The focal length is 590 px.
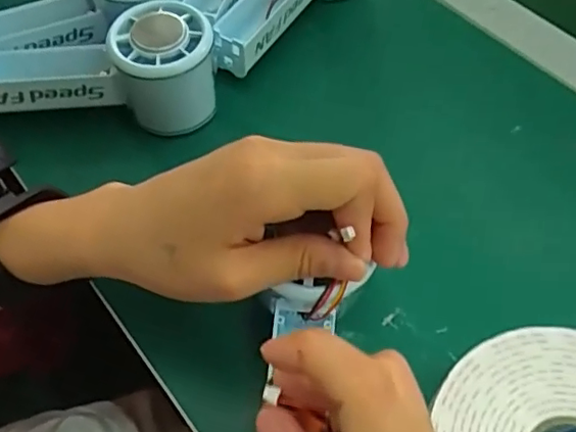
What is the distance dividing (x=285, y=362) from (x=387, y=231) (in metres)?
0.072

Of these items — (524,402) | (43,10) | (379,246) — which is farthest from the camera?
(43,10)

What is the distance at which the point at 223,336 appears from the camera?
0.295 m

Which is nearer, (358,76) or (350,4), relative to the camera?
(350,4)

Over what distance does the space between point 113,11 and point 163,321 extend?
0.605 feet

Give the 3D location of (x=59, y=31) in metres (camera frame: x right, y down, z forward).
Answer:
(-0.141, -0.114, 0.349)

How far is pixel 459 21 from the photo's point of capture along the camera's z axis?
41.9 centimetres

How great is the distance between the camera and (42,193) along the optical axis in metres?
0.280

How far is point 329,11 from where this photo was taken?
427mm

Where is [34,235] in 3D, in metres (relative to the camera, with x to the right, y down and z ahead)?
(-0.113, 0.008, 0.259)

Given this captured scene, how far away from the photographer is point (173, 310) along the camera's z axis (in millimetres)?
302

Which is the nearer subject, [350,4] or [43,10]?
[43,10]

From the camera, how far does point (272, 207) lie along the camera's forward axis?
20.6cm

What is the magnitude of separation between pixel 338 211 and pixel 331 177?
1.3 cm

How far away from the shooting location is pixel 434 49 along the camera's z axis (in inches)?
17.84

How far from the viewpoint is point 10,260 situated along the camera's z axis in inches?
10.17

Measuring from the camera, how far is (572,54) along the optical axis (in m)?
0.391

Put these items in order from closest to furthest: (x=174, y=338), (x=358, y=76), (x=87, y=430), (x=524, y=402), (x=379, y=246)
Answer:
(x=379, y=246) → (x=524, y=402) → (x=174, y=338) → (x=87, y=430) → (x=358, y=76)

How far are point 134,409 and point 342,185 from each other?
1.026ft

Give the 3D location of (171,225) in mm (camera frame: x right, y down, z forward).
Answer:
(-45, 3, 223)

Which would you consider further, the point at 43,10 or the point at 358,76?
the point at 358,76

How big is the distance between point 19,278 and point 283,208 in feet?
0.448

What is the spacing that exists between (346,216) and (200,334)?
12.3 centimetres
